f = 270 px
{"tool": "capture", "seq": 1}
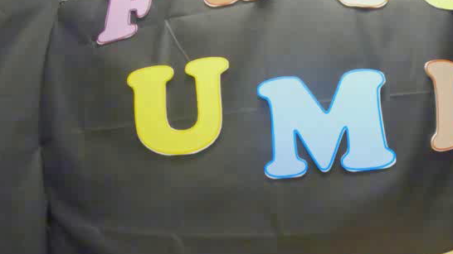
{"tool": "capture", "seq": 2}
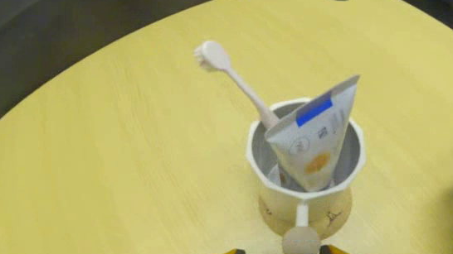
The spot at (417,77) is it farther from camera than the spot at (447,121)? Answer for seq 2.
yes
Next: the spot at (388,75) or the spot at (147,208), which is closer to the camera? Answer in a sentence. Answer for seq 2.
The spot at (147,208) is in front.
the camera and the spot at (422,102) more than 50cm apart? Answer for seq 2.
no
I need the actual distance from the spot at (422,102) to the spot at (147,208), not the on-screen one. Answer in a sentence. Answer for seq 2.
The distance is about 33.8cm.
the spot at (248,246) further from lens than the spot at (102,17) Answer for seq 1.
no
